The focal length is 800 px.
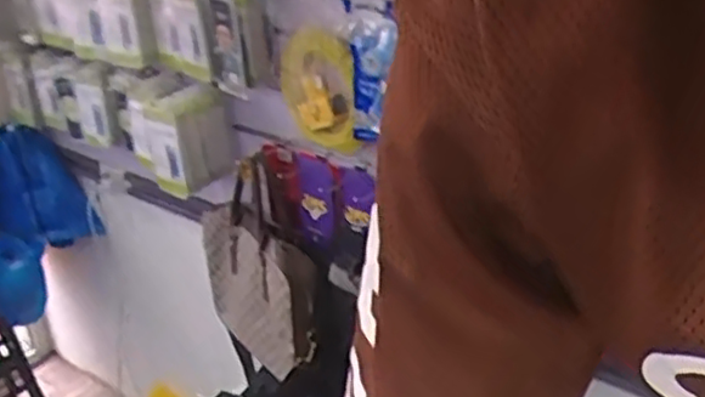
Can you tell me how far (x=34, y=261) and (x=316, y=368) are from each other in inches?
43.41

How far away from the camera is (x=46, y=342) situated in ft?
8.591

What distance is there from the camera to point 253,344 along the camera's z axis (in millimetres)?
1550

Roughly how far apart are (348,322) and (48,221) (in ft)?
3.511

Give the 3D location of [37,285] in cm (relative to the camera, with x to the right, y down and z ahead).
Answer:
(-87.7, 24.3, 222.8)

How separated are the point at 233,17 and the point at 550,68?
1.123 meters

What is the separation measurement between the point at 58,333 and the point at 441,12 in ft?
6.626

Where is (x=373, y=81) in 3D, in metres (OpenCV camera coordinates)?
(0.031, -0.169, 1.148)

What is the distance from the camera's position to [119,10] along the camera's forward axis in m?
1.539

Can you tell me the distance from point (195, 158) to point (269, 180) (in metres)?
0.136

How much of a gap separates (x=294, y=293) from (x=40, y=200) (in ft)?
3.350

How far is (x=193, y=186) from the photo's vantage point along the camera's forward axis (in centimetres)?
144.5

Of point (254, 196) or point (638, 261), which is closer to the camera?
point (638, 261)

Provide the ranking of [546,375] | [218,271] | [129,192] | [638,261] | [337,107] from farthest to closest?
1. [129,192]
2. [218,271]
3. [337,107]
4. [546,375]
5. [638,261]

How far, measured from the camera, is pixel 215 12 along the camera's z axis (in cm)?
128.9

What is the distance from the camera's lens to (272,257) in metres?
1.362

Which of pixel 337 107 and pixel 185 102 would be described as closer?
pixel 337 107

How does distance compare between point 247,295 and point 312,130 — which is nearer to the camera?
point 312,130

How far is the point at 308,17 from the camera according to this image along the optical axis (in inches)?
50.83

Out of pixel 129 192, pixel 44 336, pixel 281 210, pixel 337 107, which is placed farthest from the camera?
pixel 44 336

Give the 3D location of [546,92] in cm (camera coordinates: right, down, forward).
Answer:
(5.7, -3.1, 23.4)

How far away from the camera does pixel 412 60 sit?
280mm

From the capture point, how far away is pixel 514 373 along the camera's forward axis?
1.031 ft
